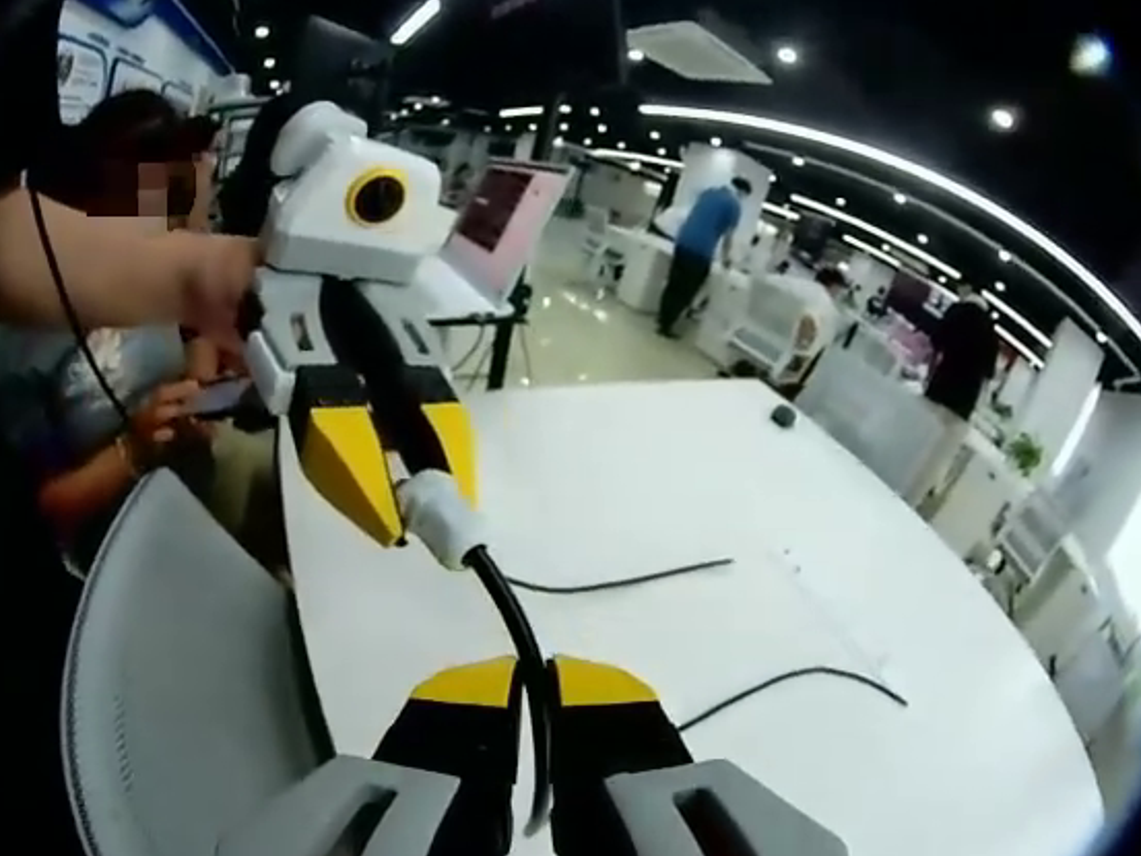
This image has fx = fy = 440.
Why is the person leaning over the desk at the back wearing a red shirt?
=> The shirt is blue, not red.
Estimate the camera's range to the gland at pixel (428, 512).
=> From the lens, the gland at pixel (428, 512) is about 12.4 centimeters away.
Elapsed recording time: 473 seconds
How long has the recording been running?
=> 473 seconds
Any idea how wide the gland at pixel (428, 512) is?
=> To grasp the gland at pixel (428, 512), the gripper must open about 1.8 centimeters.
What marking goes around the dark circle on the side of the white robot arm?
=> A yellow ring
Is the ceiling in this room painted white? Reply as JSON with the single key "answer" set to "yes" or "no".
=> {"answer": "no"}
